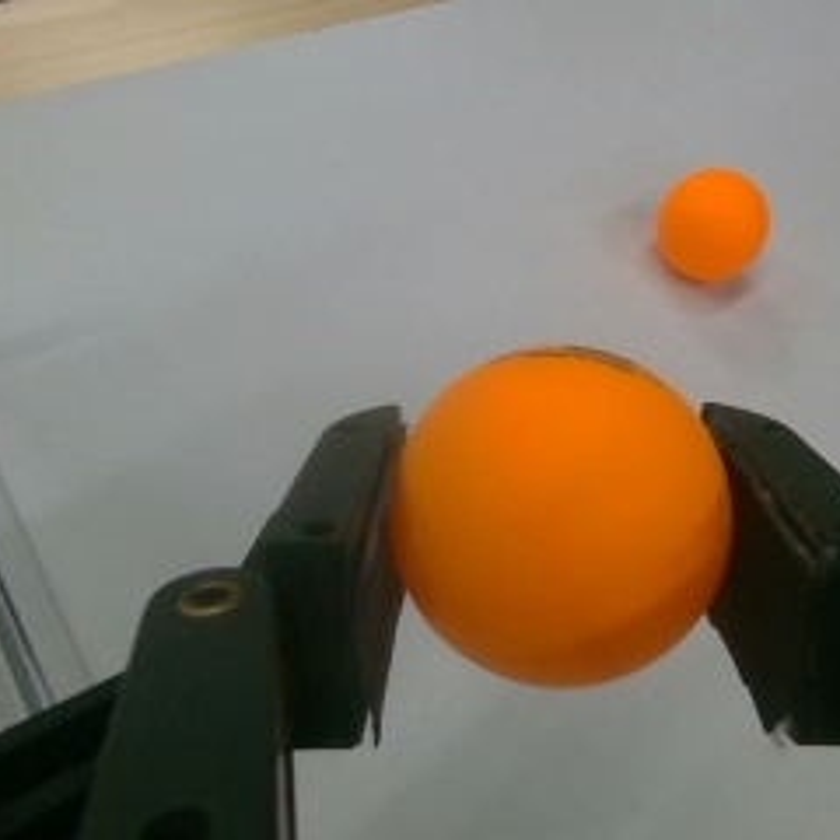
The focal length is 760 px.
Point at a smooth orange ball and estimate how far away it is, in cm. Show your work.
Location: (715, 211)
Opposite edges: (714, 169), (714, 281)
Apparent span = 281 - 169 = 112 px
Physical span: about 3.9 cm
Distance from the camera = focal length * physical span / apparent span = 760 * 3.9 / 112 = 26.5 cm
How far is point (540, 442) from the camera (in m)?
0.07
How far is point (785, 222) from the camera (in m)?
0.32
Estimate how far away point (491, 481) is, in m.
0.07
